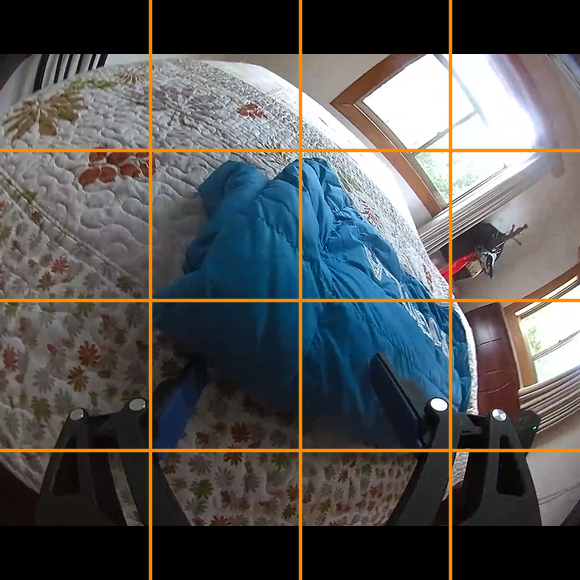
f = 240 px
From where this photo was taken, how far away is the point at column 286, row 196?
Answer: 13.4 centimetres
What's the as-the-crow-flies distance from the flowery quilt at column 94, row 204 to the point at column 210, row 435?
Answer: 18.1 centimetres
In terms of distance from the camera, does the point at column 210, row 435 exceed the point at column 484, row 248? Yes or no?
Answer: no
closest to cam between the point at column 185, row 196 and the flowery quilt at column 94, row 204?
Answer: the flowery quilt at column 94, row 204
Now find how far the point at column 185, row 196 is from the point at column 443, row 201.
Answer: 259.0 centimetres
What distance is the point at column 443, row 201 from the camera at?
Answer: 196.8 centimetres
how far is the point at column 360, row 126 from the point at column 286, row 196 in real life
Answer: 205.0 centimetres
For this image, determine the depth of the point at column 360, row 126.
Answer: 158.9 centimetres
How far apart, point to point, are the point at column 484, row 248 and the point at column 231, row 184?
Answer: 268.1 centimetres
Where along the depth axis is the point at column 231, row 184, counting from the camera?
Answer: 15.5 centimetres
